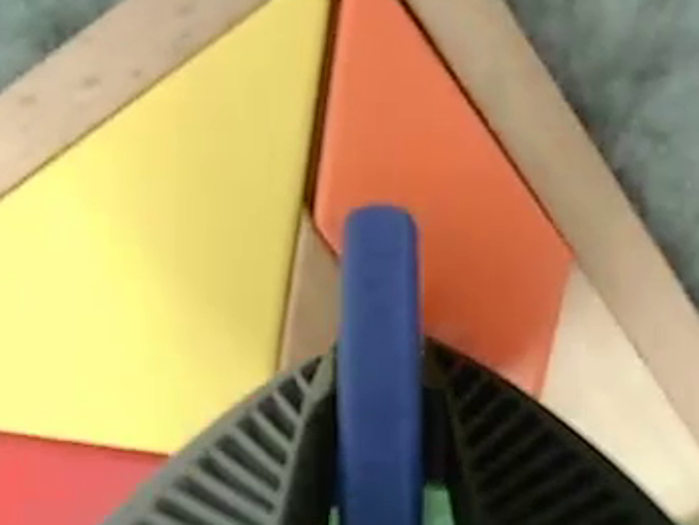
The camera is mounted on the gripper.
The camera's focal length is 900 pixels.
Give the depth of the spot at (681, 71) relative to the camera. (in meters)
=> 0.113 m, roughly.
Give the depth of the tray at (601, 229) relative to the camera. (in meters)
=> 0.114 m, roughly.
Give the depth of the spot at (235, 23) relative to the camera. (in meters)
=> 0.111 m, roughly.
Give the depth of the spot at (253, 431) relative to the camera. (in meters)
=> 0.109 m, roughly.
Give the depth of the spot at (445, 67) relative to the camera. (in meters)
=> 0.111 m, roughly.
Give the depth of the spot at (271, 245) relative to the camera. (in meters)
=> 0.120 m, roughly.
